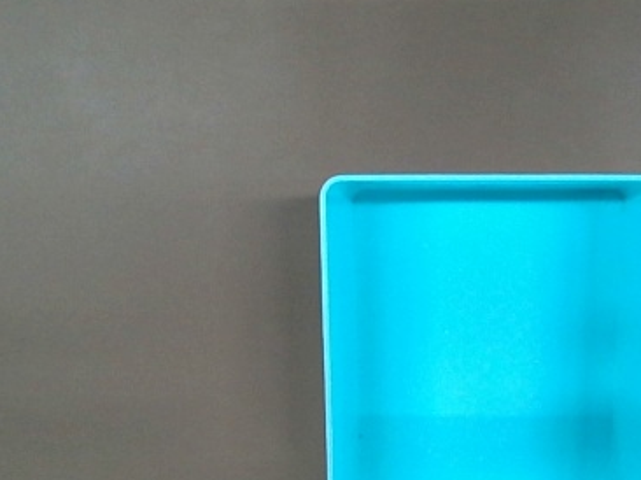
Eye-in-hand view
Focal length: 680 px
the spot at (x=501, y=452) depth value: 55.0cm
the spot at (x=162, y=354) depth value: 59.6cm
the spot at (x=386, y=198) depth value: 54.6cm
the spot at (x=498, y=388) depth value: 54.7cm
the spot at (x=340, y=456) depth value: 50.5cm
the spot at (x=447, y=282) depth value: 54.7cm
